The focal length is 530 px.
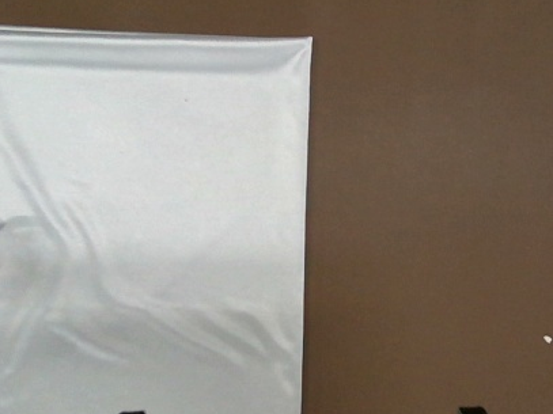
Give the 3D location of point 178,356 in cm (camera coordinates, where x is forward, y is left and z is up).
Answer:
(66.5, 12.0, -18.6)

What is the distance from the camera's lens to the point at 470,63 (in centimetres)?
61.1

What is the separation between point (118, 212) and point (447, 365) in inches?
17.57

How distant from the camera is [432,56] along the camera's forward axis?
0.616 meters

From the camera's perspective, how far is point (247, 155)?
25.45 inches

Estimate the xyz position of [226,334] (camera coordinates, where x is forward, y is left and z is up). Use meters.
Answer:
(0.657, 0.061, -0.158)

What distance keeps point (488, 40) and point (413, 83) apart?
4.06 inches

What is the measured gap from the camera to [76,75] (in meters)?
0.667

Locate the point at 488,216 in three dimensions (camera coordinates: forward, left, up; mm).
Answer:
(613, -257, -11)

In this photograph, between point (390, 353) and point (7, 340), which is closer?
point (390, 353)

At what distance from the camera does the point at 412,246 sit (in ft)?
2.054

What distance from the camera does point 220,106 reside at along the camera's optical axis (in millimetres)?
648

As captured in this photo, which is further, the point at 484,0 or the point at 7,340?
the point at 7,340

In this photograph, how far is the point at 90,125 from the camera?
26.28 inches

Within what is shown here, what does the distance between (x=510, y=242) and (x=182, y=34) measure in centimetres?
46.8

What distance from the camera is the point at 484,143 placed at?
24.06 inches

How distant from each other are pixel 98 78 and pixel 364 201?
353 mm

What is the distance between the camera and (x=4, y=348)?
69.1cm

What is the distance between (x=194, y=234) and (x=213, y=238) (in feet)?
0.078

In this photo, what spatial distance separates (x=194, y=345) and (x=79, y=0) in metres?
0.440

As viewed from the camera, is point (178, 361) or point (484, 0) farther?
point (178, 361)
